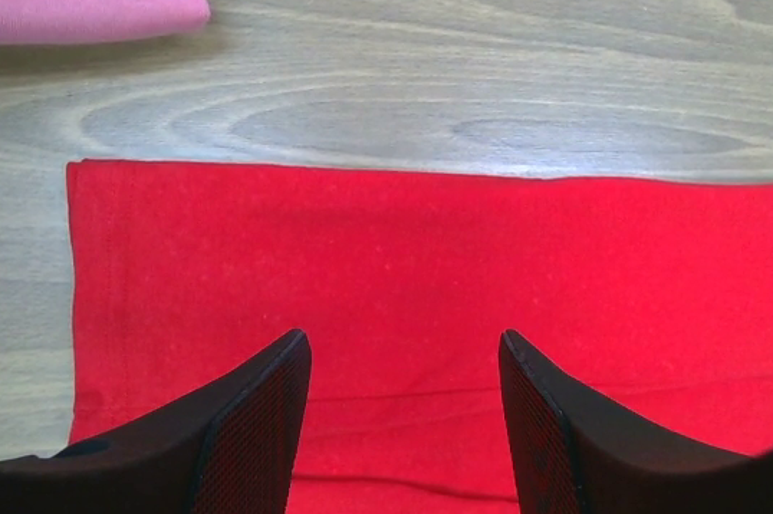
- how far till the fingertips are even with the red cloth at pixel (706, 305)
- ~9.0 centimeters
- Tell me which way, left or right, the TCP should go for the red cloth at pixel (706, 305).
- right
